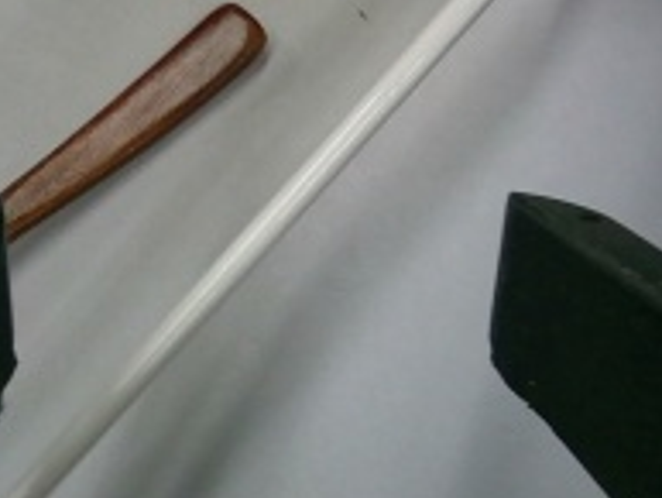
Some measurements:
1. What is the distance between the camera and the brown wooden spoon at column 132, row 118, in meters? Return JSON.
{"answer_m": 0.165}
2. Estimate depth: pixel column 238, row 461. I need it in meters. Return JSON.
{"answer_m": 0.154}
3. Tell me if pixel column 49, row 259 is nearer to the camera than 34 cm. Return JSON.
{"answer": true}
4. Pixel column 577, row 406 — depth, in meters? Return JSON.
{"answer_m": 0.093}
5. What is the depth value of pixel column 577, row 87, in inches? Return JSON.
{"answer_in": 7.5}
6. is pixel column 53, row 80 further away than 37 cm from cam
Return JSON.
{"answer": false}
